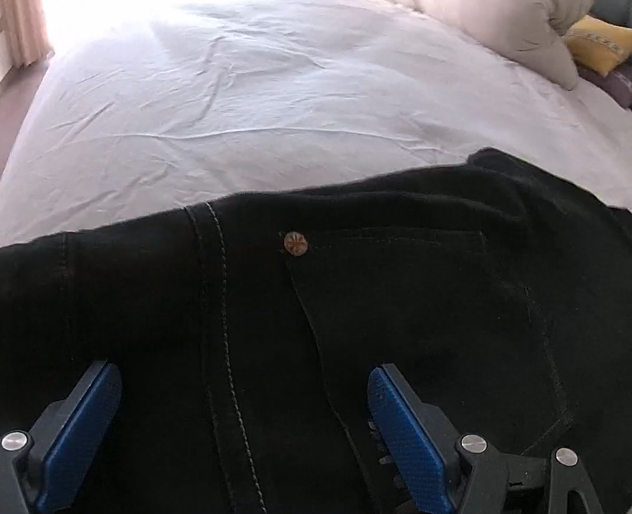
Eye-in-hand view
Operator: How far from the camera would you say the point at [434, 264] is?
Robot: about 16.4 centimetres
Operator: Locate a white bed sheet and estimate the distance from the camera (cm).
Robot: [254, 85], 32.4 centimetres
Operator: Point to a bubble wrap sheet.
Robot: not in the image
